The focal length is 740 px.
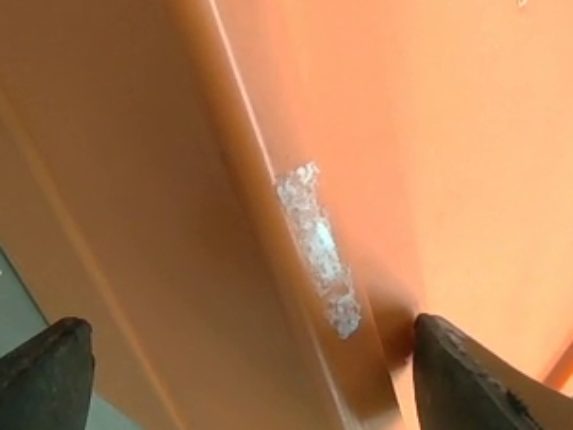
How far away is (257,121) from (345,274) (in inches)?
1.31

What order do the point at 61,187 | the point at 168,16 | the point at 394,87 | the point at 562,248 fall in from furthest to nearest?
the point at 562,248
the point at 61,187
the point at 394,87
the point at 168,16

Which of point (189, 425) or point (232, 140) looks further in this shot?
point (189, 425)

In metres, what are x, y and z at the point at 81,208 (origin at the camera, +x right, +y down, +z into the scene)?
(-0.042, -0.001, 0.148)

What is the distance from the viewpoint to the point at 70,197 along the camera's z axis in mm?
149

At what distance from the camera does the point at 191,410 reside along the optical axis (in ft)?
0.591

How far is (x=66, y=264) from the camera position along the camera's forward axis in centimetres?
17.9

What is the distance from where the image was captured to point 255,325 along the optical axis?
12.3 centimetres

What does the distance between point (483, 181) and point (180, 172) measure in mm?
68

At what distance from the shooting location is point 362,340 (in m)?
0.126

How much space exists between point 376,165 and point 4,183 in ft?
0.333

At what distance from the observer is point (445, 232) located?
143mm

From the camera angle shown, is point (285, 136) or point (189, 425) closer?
point (285, 136)

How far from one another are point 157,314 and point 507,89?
85 mm

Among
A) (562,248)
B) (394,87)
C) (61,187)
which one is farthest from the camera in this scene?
(562,248)

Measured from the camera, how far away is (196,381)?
0.163 meters

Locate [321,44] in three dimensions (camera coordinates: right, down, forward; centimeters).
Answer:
(0.5, -2.4, 10.5)

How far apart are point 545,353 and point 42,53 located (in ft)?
0.485

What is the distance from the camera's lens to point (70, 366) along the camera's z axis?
12.9 cm

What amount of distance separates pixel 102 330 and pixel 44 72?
9.0 centimetres

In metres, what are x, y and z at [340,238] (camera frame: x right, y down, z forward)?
(0.008, 0.004, 0.116)

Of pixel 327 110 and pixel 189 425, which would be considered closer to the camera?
pixel 327 110

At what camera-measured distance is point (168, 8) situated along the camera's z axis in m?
0.088
